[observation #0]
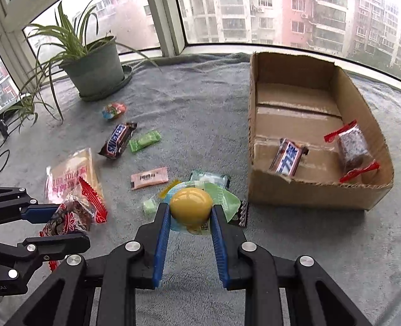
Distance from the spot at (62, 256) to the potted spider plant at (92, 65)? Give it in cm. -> 37.3 cm
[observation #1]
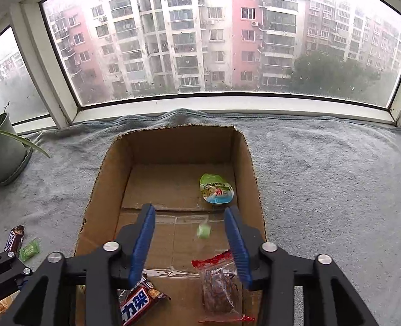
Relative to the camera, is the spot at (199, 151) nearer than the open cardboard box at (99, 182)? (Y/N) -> N
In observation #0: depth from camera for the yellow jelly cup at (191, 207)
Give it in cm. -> 11.4 cm
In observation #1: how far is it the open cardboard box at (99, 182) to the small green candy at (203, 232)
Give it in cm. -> 13.6 cm
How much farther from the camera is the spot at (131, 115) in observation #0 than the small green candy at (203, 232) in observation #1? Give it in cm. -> 11.0 cm
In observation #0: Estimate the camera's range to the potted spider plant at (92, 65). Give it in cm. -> 32.6 cm
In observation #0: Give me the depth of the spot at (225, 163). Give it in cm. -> 24.0 cm
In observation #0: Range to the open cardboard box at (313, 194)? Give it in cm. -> 15.5 cm
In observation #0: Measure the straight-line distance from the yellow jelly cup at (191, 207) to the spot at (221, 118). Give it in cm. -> 20.4 cm
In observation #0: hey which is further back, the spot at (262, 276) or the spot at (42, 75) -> the spot at (42, 75)
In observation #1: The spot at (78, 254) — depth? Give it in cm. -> 14.8 cm
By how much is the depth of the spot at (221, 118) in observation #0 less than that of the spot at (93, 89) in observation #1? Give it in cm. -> 6.9 cm
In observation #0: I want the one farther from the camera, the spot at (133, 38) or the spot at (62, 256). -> the spot at (133, 38)
